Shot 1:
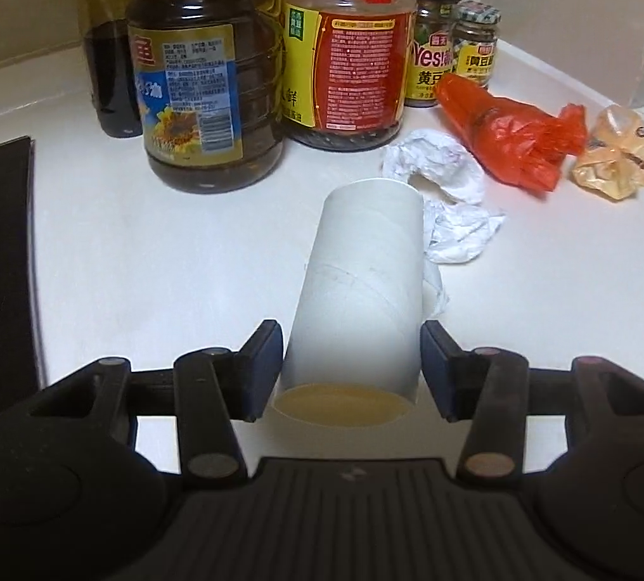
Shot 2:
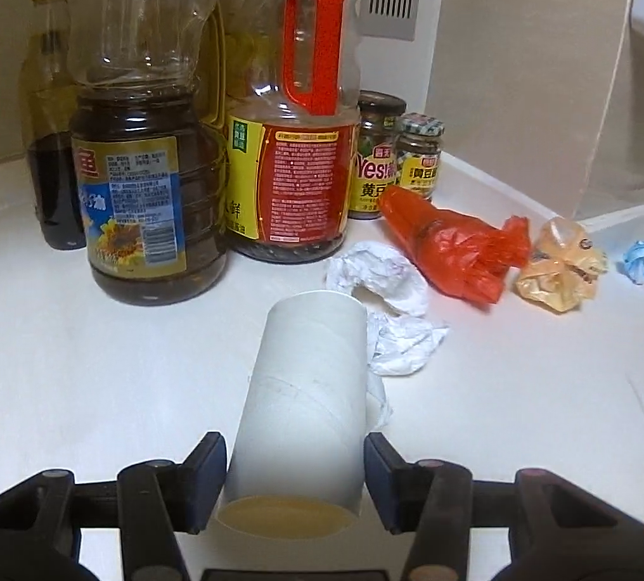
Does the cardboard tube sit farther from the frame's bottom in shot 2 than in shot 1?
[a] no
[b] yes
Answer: a
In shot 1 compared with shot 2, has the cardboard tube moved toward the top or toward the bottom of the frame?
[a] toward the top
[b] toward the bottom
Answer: a
